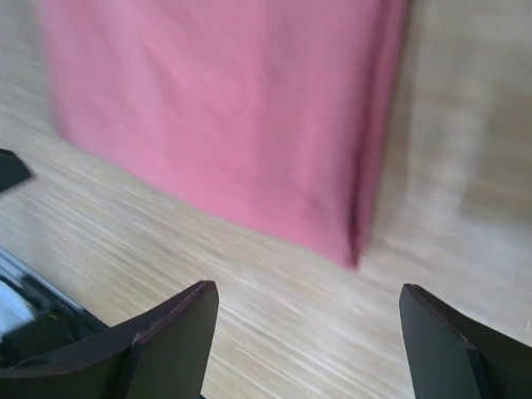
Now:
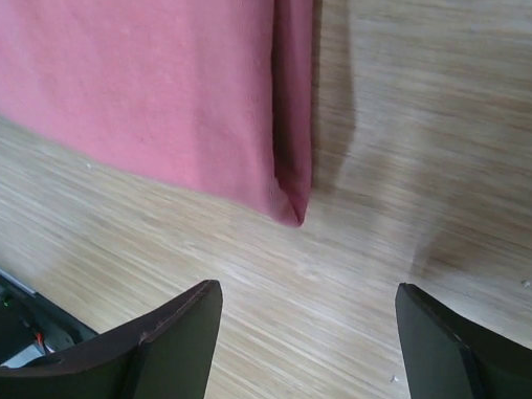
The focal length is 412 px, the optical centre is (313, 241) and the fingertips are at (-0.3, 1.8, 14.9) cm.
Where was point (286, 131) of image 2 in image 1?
[356, 199]
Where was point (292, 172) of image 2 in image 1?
[354, 228]
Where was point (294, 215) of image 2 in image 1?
[351, 261]
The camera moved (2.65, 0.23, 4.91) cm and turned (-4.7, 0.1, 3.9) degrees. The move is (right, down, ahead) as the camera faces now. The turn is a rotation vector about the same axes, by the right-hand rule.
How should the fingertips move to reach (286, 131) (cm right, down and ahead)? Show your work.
In image 1: (356, 199)
Lens distortion: small
With the camera's turn undone = (356, 199) rotated by (4.7, -0.1, -3.9) degrees = (352, 162)
Parallax in x = 352 - 286 = 66 px
Pixels from centre = 352 - 313 = 39 px
Depth = (focal length · move right - pixels from centre · move ahead) / parallax = (412 · 2.65 - 39 · 4.91) / 66 = (1091.8 - 191.49) / 66 = 900.31 / 66 = 13.6 cm
Right of the camera = (x - centre x) · depth / focal length = (286 - 313) · 13.6 / 412 = -0.9 cm
Down from the camera = (y - centre y) · depth / focal length = (131 - 241) · 13.6 / 412 = -3.6 cm
From the fingertips = (right, down, depth) - fingertips = (-0.9, -3.6, 13.6) - (-0.3, 1.8, 14.9) = (-0.6, -5.4, -1.3) cm
Would closing now pinch that exact spot? no
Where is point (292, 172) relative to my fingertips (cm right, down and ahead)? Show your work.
In image 1: (354, 228)
Lens distortion: small
With the camera's turn undone = (354, 228) rotated by (4.7, -0.1, -3.9) degrees = (351, 191)
Parallax in x = 351 - 292 = 59 px
Pixels from centre = 351 - 313 = 38 px
Depth = (focal length · move right - pixels from centre · move ahead) / parallax = (412 · 2.65 - 38 · 4.91) / 59 = (1091.8 - 186.58) / 59 = 905.22 / 59 = 15.3 cm
Right of the camera = (x - centre x) · depth / focal length = (292 - 313) · 15.3 / 412 = -0.8 cm
Down from the camera = (y - centre y) · depth / focal length = (172 - 241) · 15.3 / 412 = -2.6 cm
From the fingertips = (right, down, depth) - fingertips = (-0.8, -2.6, 15.3) - (-0.3, 1.8, 14.9) = (-0.5, -4.4, 0.4) cm
Would closing now pinch that exact spot? no
